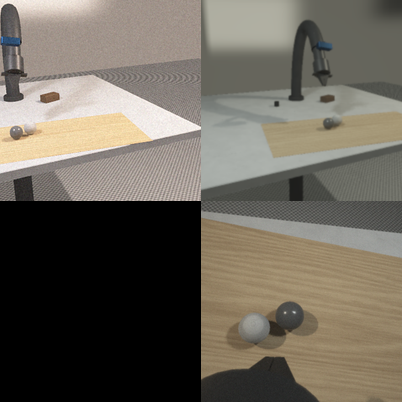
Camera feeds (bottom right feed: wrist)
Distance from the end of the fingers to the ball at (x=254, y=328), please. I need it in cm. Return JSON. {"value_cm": 12.1}
